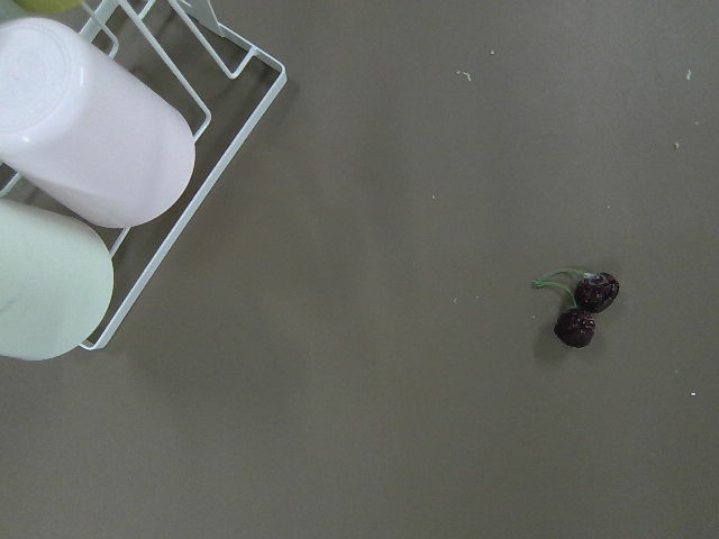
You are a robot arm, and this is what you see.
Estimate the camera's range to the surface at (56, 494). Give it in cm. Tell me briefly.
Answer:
The camera sees the surface at (56, 494) at a depth of 33.7 cm.
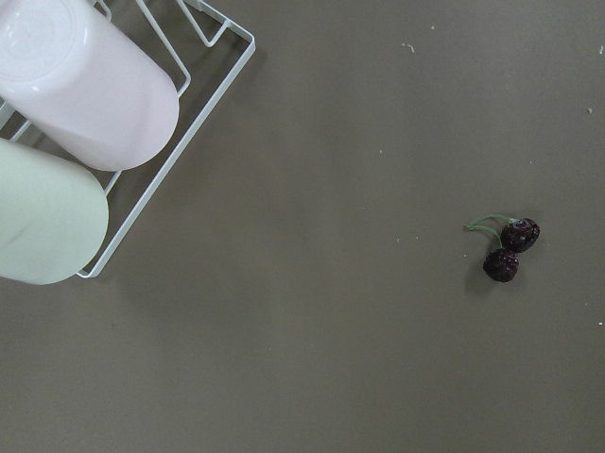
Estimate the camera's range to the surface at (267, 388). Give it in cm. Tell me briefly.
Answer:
The camera sees the surface at (267, 388) at a depth of 34.0 cm.
